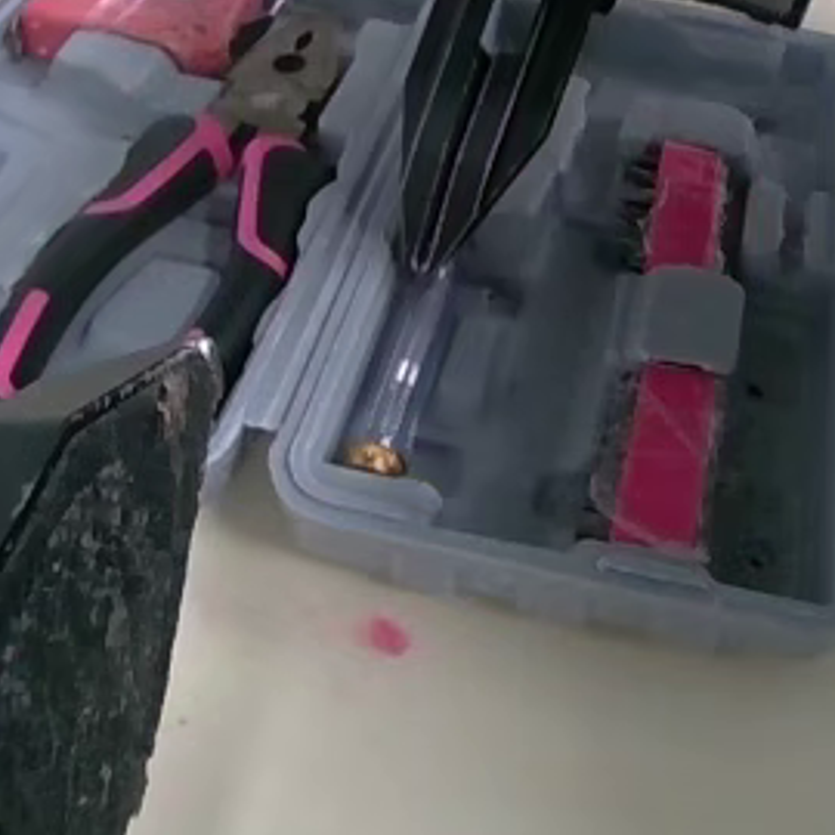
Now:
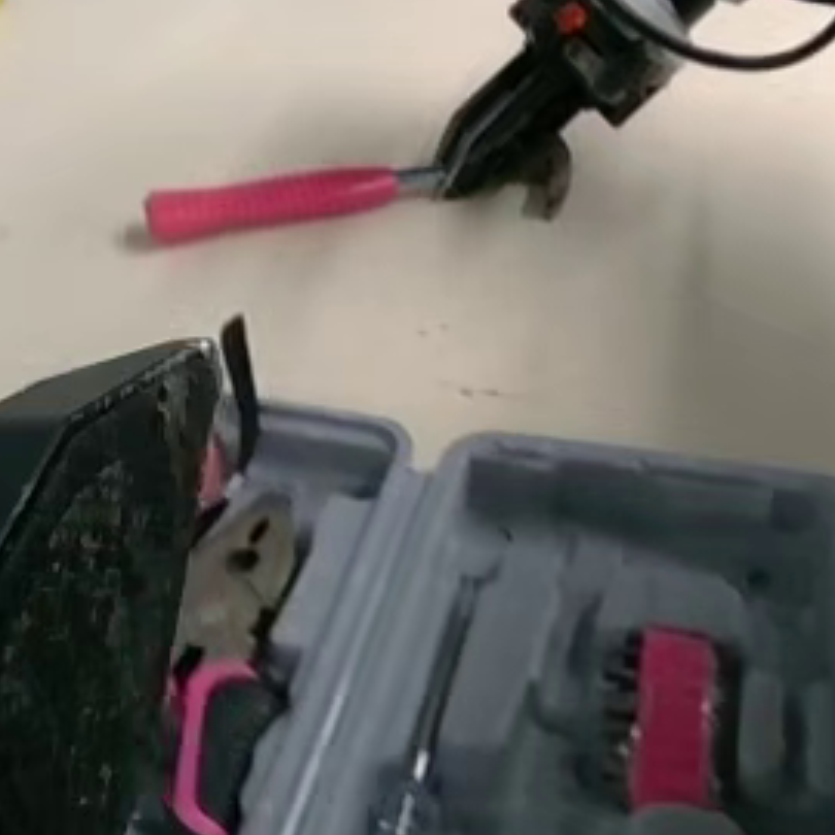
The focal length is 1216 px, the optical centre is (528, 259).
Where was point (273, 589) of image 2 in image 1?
[319, 87]
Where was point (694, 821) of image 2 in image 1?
[701, 277]
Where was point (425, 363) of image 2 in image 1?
out of view
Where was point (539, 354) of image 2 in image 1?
out of view
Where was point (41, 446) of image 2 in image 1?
on the gripper
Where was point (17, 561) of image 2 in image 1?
on the gripper
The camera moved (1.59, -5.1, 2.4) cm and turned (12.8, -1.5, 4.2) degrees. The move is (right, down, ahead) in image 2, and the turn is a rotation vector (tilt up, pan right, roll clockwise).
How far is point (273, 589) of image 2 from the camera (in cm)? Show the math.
In image 1: (319, 87)
Lens distortion: small
Without the rotation = (319, 87) rotated by (-12.8, 1.5, -4.2) degrees = (351, 374)
Shift in y = 374 - 589 = -215 px
Pixels from centre = 374 - 259 = 115 px
Depth = (focal length × move down - pixels from centre × move ahead) / shift = (1216 × (-5.1) - 115 × 2.4) / (-215) = (-6201.6 - 276) / (-215) = -6477.6 / (-215) = 30.1 cm
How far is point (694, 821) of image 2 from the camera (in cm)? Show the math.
In image 1: (701, 277)
Lens distortion: small
Without the rotation = (701, 277) rotated by (-12.8, 1.5, -4.2) degrees = (750, 540)
Shift in y = 540 - 821 = -281 px
Pixels from centre = 540 - 259 = 281 px
Depth = (focal length × move down - pixels from centre × move ahead) / shift = (1216 × (-5.1) - 281 × 2.4) / (-281) = (-6201.6 - 674.4) / (-281) = -6876 / (-281) = 24.5 cm
